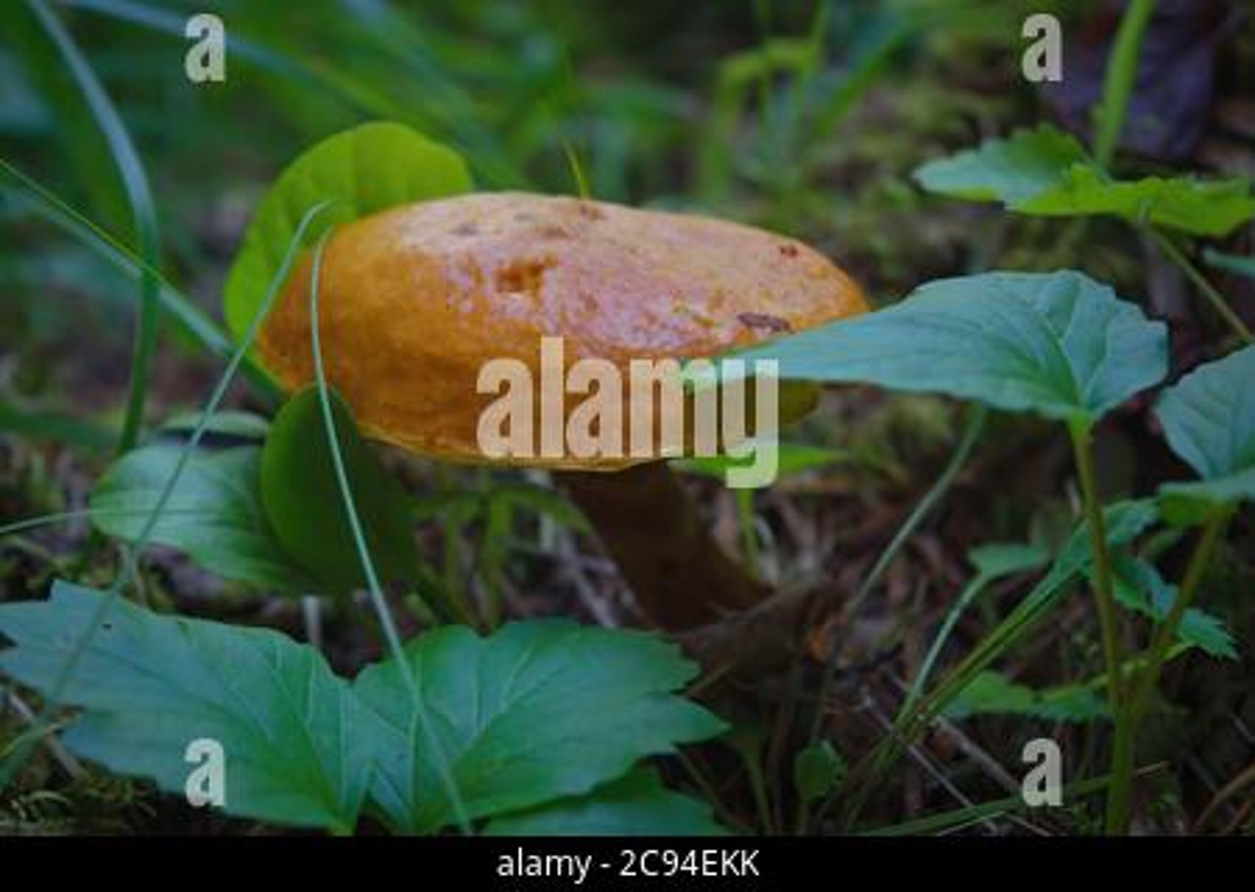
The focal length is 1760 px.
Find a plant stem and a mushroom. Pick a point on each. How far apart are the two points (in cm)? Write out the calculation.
Plant stem: at (1105, 631), depth ≈ 22.3 cm
Mushroom: at (534, 294), depth ≈ 24.4 cm
Difference in the image plane ≈ 8.6 cm
Depth difference = 24.4 − 22.3 = 2.1 cm
Distance = √(difference in the image plane² + depth difference²) = √(8.6² + 2.1²) = 8.9 cm
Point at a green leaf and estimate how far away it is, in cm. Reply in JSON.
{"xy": [991, 344], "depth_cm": 21.9}
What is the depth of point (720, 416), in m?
0.236
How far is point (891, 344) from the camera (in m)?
0.214
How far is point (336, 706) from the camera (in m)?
0.227
